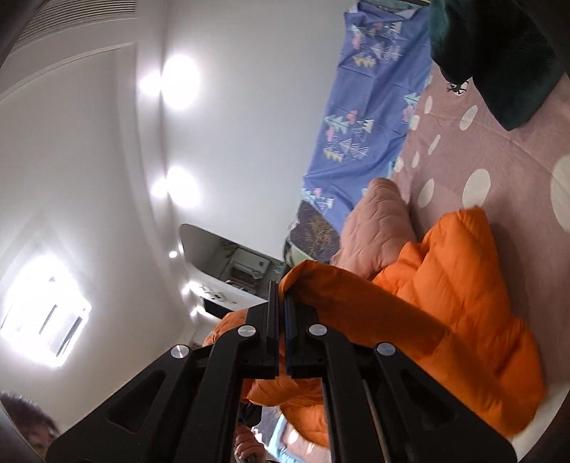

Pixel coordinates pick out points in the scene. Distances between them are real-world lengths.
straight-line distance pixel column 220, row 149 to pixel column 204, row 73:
0.67 m
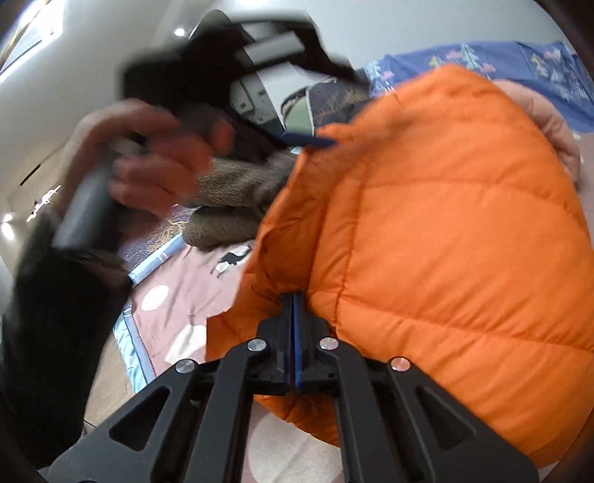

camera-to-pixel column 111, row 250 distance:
0.09 m
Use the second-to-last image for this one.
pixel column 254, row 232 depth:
2.21 m
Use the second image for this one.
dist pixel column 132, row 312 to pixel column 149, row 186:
0.45 m
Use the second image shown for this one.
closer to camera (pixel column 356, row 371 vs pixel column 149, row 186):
Pixel column 356, row 371
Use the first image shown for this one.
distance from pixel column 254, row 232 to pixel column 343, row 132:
1.38 m
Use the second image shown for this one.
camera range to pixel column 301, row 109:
1.39 m
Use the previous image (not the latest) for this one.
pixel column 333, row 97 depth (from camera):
1.04 m
